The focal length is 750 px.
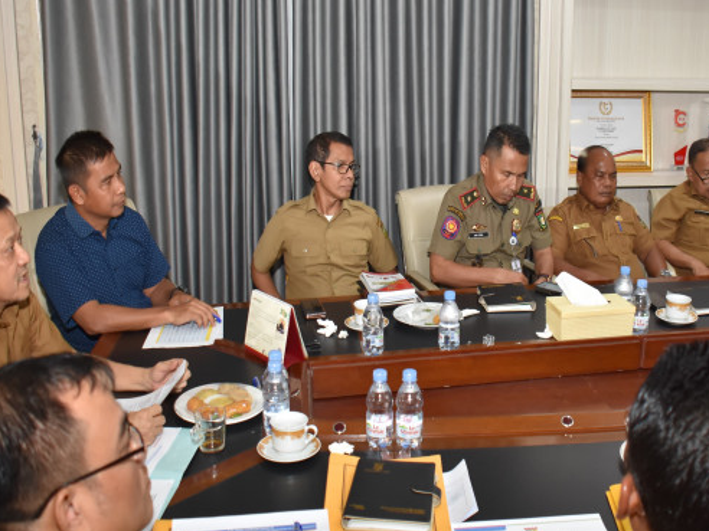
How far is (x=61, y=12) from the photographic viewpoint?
345cm

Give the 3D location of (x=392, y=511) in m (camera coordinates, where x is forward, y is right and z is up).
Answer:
(1.34, 0.07, -0.45)

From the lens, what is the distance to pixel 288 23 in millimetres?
3634

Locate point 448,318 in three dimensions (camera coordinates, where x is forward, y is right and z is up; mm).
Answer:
(2106, 270, -152)

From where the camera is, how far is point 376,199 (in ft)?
12.8

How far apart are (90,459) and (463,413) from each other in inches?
42.1

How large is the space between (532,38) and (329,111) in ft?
3.73

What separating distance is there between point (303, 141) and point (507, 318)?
5.82 feet

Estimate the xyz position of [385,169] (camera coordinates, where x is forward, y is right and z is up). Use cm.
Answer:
(382, 16, 49)

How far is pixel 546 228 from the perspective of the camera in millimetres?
3388

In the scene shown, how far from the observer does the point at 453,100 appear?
153 inches

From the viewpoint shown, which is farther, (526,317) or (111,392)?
(526,317)

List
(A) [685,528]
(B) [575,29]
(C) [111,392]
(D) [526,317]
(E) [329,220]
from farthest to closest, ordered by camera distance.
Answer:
(B) [575,29]
(E) [329,220]
(D) [526,317]
(C) [111,392]
(A) [685,528]

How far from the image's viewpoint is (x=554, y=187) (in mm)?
4034

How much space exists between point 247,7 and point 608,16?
6.55ft

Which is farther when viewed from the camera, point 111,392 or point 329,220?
point 329,220

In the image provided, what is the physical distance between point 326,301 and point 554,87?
207cm

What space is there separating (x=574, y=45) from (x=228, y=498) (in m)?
3.44

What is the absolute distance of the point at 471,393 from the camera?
2003mm

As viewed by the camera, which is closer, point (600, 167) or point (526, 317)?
point (526, 317)

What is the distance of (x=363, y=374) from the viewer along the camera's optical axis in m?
2.00

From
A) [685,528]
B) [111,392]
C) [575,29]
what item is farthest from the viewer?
[575,29]

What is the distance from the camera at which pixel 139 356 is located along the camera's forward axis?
2191mm
